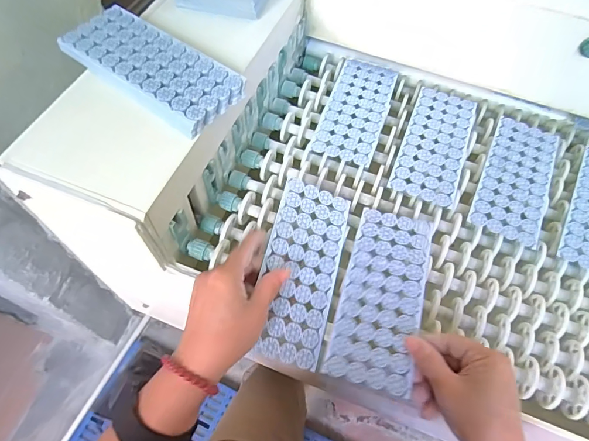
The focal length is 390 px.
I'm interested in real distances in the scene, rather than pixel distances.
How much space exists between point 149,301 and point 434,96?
1.741 feet

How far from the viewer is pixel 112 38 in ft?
1.382

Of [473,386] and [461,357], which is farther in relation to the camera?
[461,357]

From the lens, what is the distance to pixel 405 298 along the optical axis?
0.394m

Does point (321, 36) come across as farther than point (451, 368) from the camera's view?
Yes

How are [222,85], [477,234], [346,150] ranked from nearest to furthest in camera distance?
[222,85] → [477,234] → [346,150]

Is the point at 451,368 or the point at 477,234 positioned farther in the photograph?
the point at 477,234

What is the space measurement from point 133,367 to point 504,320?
36.6 centimetres

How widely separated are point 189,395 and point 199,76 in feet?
0.976

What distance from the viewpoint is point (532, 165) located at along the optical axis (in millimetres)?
505

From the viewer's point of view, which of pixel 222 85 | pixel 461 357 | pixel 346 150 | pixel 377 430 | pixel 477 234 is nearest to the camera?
pixel 461 357

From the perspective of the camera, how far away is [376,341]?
0.371m

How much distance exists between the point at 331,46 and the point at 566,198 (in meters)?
0.403

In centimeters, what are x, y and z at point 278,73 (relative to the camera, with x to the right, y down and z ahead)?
(-2.2, -20.3, 54.6)

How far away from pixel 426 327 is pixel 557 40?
0.479 metres

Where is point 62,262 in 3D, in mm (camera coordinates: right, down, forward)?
(-516, 94, 875)

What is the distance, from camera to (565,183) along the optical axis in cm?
50.7

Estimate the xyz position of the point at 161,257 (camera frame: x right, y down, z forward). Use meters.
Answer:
(-0.135, 0.037, 0.398)

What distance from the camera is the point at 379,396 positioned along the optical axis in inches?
47.77

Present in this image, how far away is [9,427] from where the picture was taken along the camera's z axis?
3.825 feet

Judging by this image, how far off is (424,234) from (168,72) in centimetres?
31.9

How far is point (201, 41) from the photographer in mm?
452

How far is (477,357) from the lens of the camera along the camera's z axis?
32.6 cm
